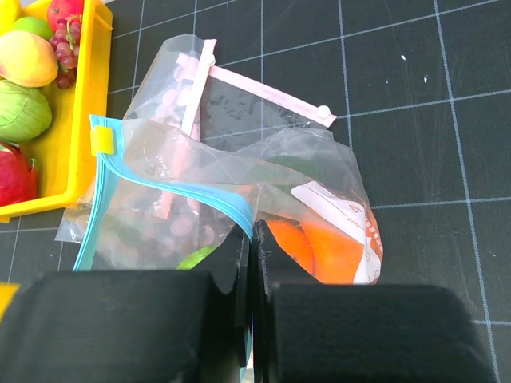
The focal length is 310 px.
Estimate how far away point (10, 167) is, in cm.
45.2
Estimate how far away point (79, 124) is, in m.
0.42
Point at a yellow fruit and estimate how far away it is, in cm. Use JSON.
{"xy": [29, 65], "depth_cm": 45.2}
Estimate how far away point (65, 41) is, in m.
0.46
